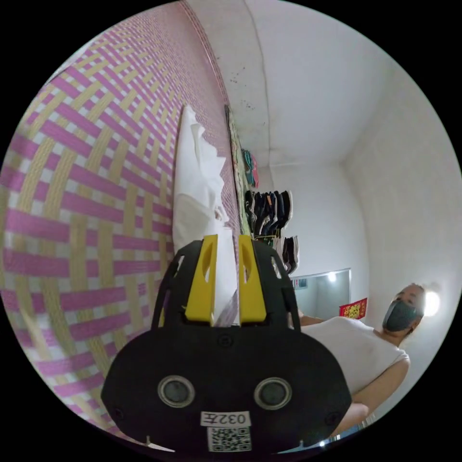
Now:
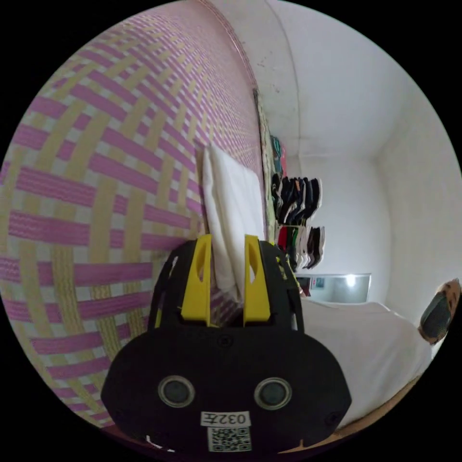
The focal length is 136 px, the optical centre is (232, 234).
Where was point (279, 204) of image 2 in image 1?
[253, 220]
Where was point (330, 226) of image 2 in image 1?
[304, 231]
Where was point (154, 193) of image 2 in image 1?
[158, 269]
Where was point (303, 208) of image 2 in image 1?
[276, 220]
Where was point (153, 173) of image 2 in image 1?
[154, 254]
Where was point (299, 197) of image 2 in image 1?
[271, 211]
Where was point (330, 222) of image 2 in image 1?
[304, 227]
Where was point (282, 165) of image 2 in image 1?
[254, 177]
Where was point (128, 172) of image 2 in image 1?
[139, 263]
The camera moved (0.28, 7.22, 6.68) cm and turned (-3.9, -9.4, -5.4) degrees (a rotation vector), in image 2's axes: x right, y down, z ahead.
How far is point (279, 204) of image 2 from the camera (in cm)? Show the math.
Match in image 1: (253, 220)
Lens distortion: small
Without the rotation = (253, 220) rotated by (3.9, 9.4, 5.4) degrees = (279, 213)
Disparity in y = 213 - 204 = 9 px, too small to triangulate
Depth ≈ 116.6 cm
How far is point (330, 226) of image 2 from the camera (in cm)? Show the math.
Match in image 1: (304, 231)
Lens distortion: too large to triangulate
Depth ≈ 212.6 cm
